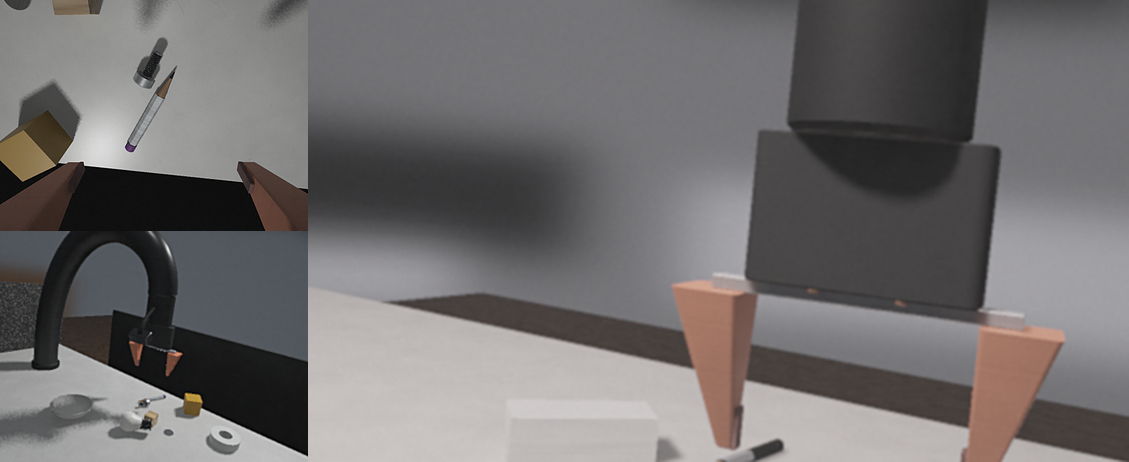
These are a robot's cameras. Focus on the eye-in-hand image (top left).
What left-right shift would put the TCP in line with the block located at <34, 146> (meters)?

0.110 meters to the left, more or less.

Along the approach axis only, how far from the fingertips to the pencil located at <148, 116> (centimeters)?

8.6 centimeters from the fingertips.

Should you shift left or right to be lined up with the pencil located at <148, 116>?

Left, that's it.

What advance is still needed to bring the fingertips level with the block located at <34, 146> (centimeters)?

Something like 5.4 centimeters.

